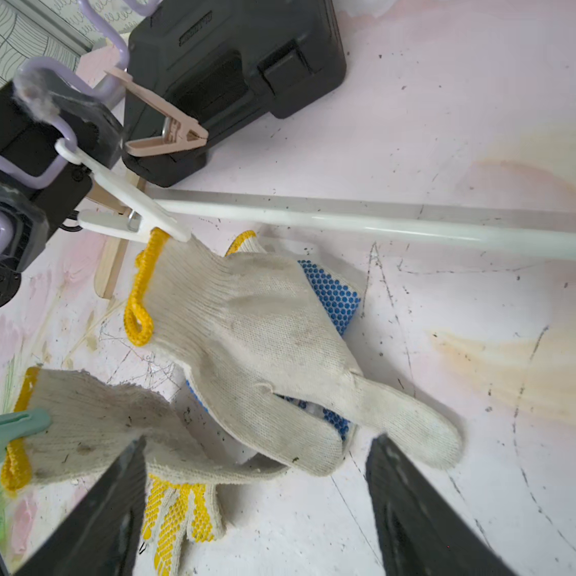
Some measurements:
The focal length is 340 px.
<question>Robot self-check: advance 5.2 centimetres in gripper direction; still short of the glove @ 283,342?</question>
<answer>Yes.</answer>
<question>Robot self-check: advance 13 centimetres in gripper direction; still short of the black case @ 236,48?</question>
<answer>Yes.</answer>
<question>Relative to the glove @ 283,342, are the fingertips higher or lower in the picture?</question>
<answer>Lower.</answer>
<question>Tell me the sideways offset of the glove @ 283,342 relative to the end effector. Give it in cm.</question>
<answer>right: 1.6</answer>
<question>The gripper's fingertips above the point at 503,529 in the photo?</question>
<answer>Yes.</answer>
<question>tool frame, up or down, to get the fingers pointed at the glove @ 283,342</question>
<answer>down</answer>
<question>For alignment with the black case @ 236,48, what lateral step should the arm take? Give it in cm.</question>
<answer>left: 1.7</answer>
